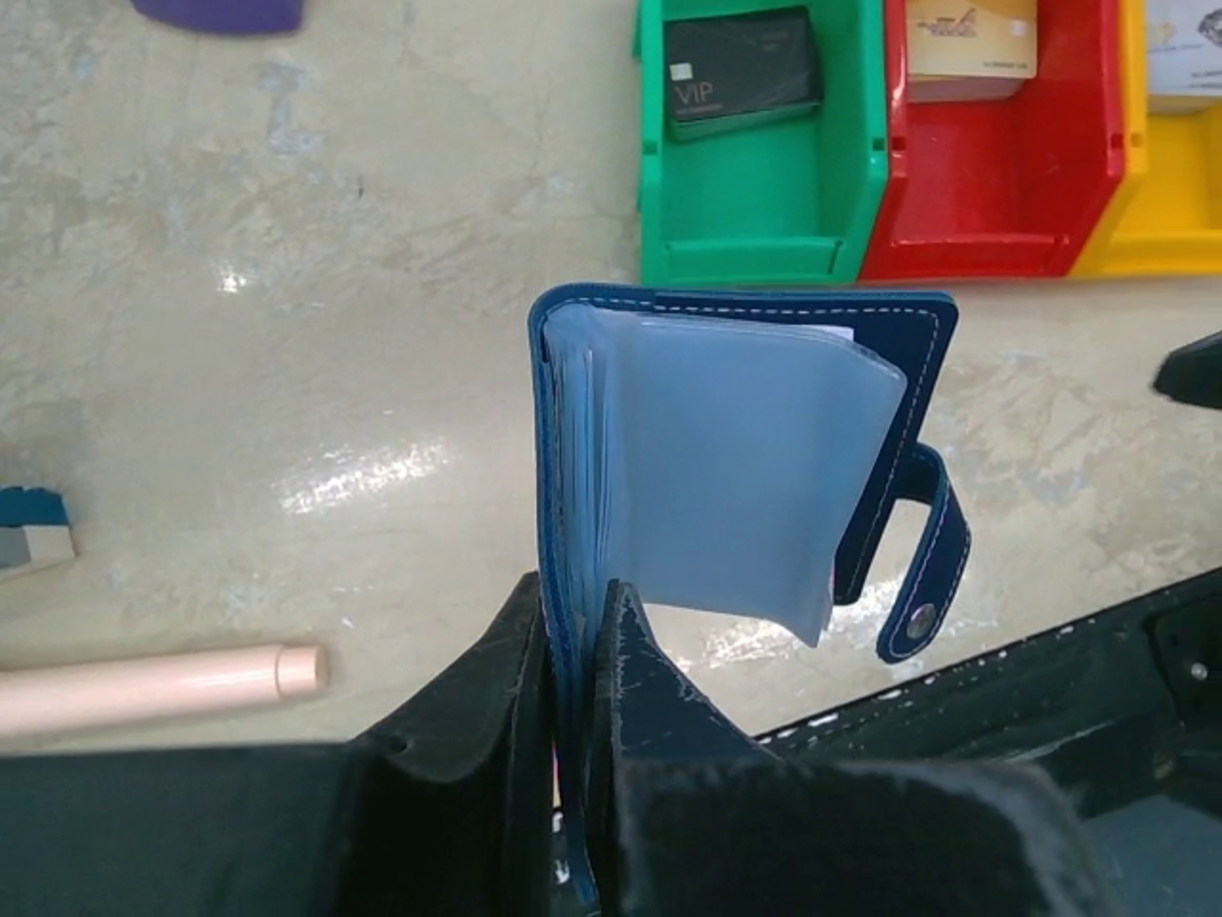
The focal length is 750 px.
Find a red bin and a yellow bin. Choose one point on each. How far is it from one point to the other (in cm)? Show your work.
Red bin: at (1003, 182), depth ≈ 44.1 cm
Yellow bin: at (1159, 228), depth ≈ 44.4 cm
Difference across the image ≈ 10.0 cm
Depth difference = 44.4 - 44.1 = 0.3 cm
Distance = sqrt(difference across the image^2 + depth difference^2) = sqrt(10.0^2 + 0.3^2) = 10.0 cm
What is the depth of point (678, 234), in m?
0.43
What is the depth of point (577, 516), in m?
0.12
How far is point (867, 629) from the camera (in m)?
0.44
